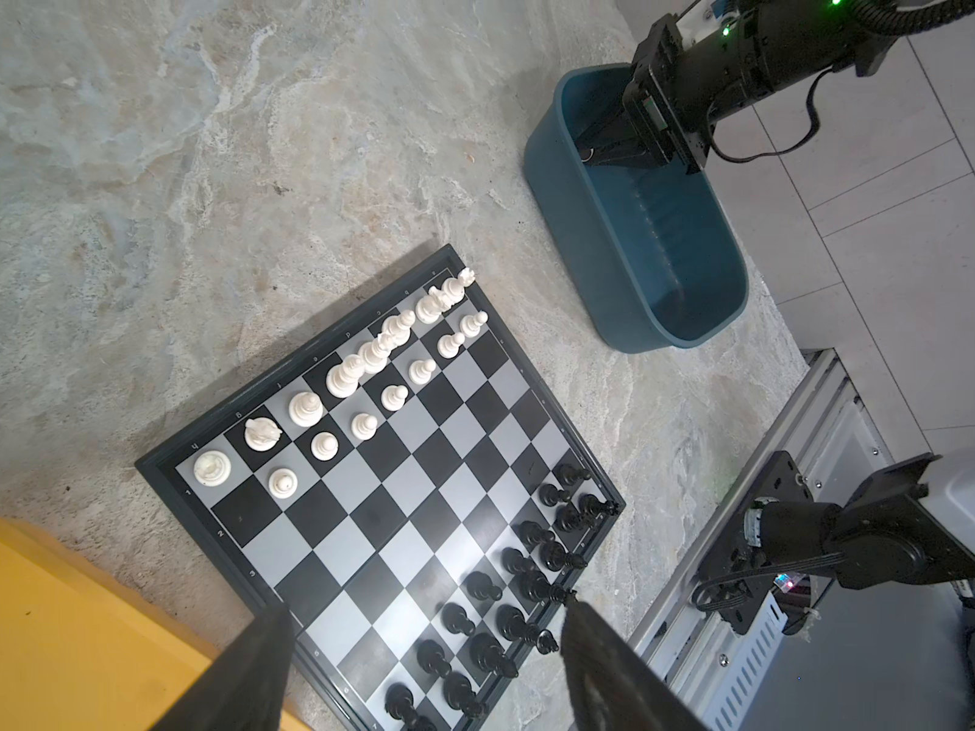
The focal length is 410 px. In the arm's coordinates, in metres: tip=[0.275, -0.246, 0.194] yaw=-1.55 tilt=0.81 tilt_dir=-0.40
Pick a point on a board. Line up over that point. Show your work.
Board: pixel (401, 516)
Going straight down, the gripper lands at: (311, 553)
Error right in the image: about 0.055 m
Error up in the image: about 0.019 m
Image right, in the arm's axes = (cos(yaw), sin(yaw)) = (cos(-1.55), sin(-1.55)) = (0.021, -1.000)
Image up, in the arm's axes = (-sin(yaw), cos(yaw)) = (1.000, 0.021)
Move = error right * image right + error up * image up = 0.055 * (0.021, -1.000) + 0.019 * (1.000, 0.021) = (0.020, -0.055) m
Goal = tip + move = (0.275, -0.246) + (0.020, -0.055) = (0.295, -0.301) m
Length of the move = sqrt(0.020^2 + (-0.055)^2) = 0.059 m
Lined up before moving (within 0.02 m)? 0.059 >= 0.02, so no
